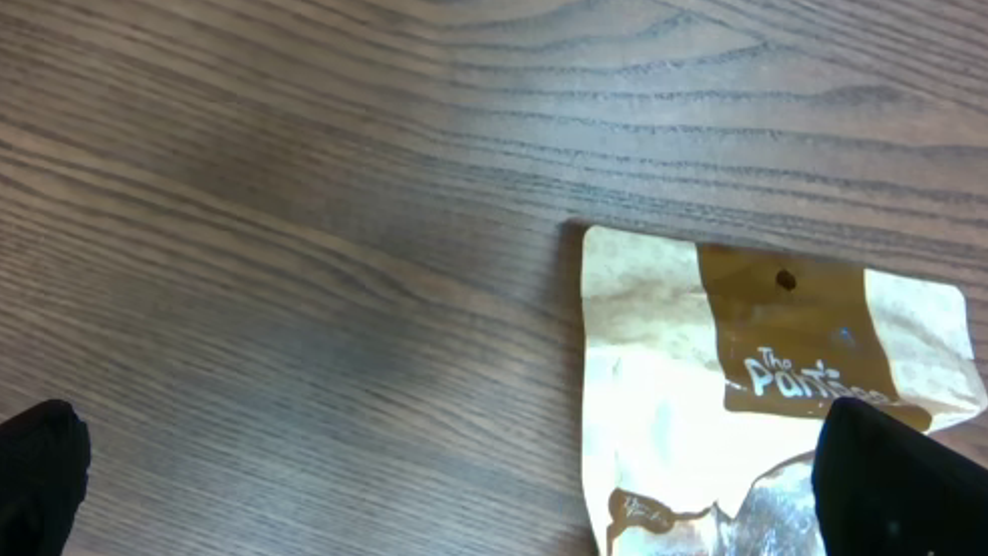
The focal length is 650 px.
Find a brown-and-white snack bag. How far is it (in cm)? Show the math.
Location: (735, 334)
Edge pixels: (585, 397), (984, 397)
Size in pixels = 984 − 585 = 399 px
Real size ≈ 15.1 cm
Distance from the camera = focal length × real size ÷ size in pixels = 650 × 15.1 ÷ 399 = 24.6 cm
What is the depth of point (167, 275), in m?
0.259
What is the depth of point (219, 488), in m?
0.269
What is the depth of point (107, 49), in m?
0.249
